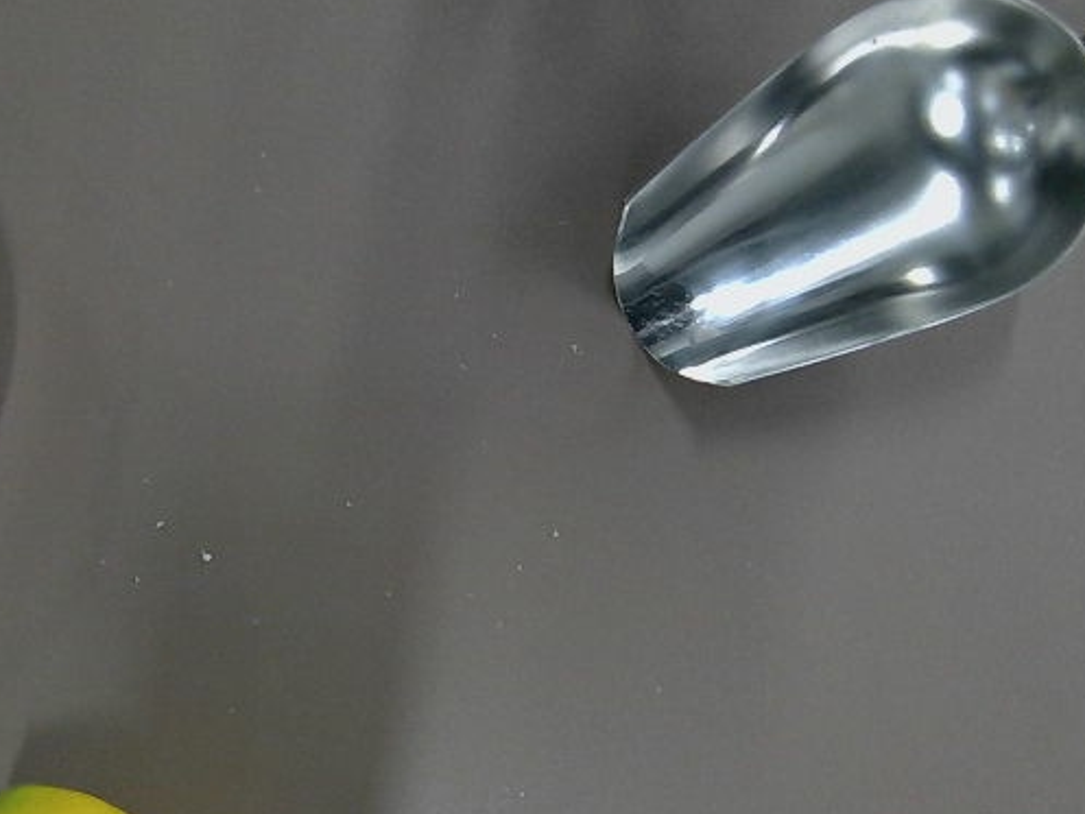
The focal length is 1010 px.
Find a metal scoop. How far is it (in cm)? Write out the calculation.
Location: (917, 164)
Opposite edges: (838, 29), (949, 319)
Span in the image = sqrt((949 - 838)**2 + (319 - 29)**2) = 311 px
True span ~ 9.6 cm
Distance = focal length * true span / span in the image = 1010 * 9.6 / 311 = 31.2 cm
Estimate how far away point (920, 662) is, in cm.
33.4
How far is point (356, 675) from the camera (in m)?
0.34
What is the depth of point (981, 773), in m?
0.33
